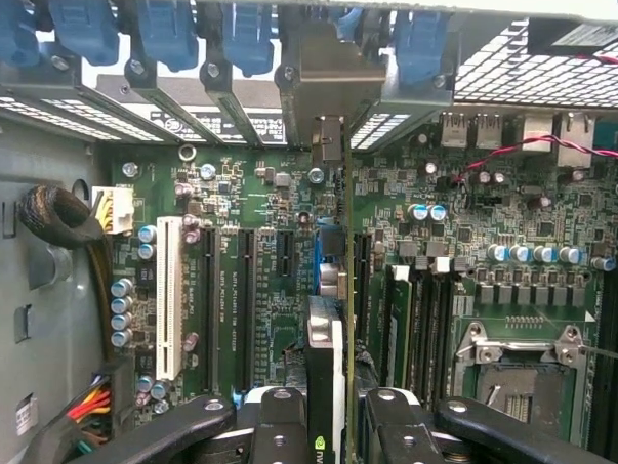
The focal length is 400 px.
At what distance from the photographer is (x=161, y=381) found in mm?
221

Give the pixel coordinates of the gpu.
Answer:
(325, 380)

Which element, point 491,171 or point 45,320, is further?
point 491,171

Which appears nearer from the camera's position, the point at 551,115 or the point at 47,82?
the point at 47,82

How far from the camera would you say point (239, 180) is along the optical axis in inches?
8.61

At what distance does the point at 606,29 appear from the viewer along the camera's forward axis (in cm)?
7.8

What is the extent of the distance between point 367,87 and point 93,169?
0.164 meters

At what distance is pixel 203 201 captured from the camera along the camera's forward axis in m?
0.219

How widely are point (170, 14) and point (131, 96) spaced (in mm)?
48

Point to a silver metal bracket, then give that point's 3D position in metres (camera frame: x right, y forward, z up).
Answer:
(333, 84), at (0.007, 0.110, 0.040)

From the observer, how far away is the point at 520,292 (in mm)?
220

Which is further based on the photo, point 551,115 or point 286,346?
point 286,346

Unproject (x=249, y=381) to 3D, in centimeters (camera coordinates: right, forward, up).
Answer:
(-3.3, 22.3, -8.3)

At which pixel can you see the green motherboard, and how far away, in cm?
[244, 191], 21.9 cm

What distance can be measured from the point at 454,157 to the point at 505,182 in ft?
0.106

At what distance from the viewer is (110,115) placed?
0.472 feet

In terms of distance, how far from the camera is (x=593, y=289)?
0.747 feet

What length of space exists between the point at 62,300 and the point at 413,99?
0.177m

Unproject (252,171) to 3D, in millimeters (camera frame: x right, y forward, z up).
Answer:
(-30, 219, 33)

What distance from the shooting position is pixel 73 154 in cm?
19.2
